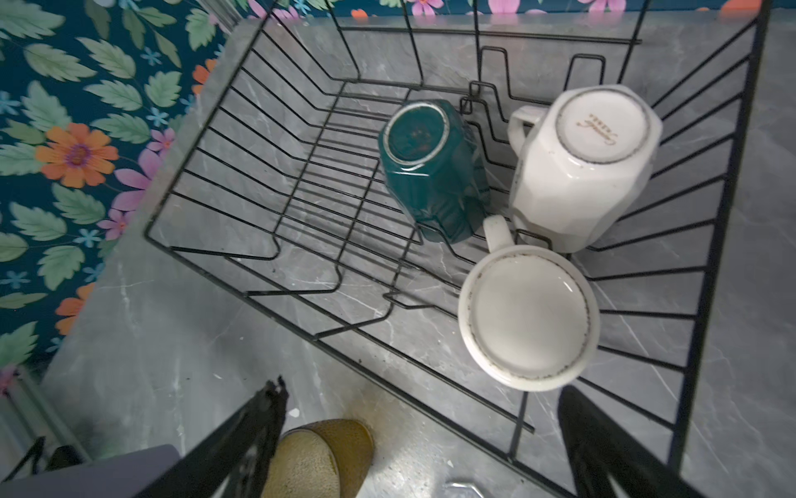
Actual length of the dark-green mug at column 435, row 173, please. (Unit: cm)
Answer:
I'd put the dark-green mug at column 435, row 173 at 11.9cm.
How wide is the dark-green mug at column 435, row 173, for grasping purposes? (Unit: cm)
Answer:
Best guess: 7.2cm.
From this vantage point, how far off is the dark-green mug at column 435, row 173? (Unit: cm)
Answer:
About 18.4cm.
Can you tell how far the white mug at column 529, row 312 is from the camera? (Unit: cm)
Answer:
Close to 16.9cm.
